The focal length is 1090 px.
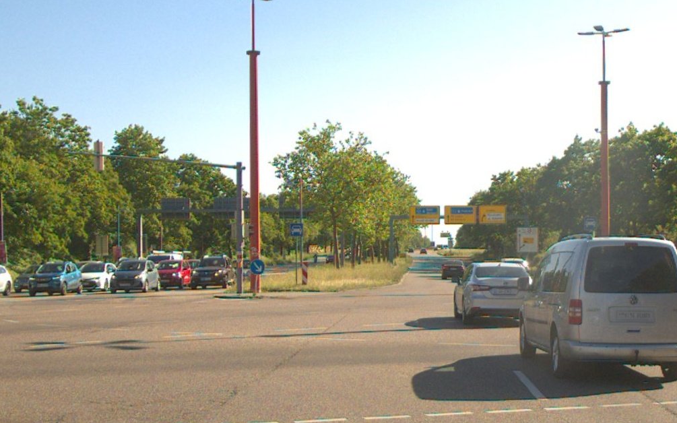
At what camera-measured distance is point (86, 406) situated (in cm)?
1180

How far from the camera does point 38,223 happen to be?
77.7m

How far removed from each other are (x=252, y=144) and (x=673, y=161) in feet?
113

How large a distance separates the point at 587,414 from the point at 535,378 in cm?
319

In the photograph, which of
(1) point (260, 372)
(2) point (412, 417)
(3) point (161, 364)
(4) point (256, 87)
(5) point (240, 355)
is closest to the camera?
(2) point (412, 417)

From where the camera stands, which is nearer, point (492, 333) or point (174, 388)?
point (174, 388)

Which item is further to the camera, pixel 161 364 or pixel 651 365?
pixel 161 364

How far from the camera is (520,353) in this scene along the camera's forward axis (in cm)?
1774

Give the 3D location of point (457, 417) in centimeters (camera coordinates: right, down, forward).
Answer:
(119, 197, 1082)

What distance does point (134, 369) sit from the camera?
15.7 meters

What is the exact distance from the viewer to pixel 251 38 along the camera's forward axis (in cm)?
4854

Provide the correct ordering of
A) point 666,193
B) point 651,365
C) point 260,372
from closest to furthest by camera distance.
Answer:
point 651,365
point 260,372
point 666,193

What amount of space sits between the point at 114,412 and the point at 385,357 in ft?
21.5

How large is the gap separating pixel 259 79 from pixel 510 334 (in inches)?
1125

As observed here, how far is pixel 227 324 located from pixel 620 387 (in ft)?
45.5

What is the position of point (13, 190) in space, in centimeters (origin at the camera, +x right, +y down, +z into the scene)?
(-2047, -123, 7049)

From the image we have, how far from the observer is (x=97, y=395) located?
1270 cm

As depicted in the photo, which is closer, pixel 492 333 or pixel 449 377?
pixel 449 377

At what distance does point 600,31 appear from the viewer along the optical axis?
5433cm

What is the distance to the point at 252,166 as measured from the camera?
159 feet

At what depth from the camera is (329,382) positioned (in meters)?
13.7

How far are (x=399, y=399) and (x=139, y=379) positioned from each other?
379 centimetres

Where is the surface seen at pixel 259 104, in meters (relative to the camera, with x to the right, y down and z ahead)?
(-3.47, -4.49, 48.60)
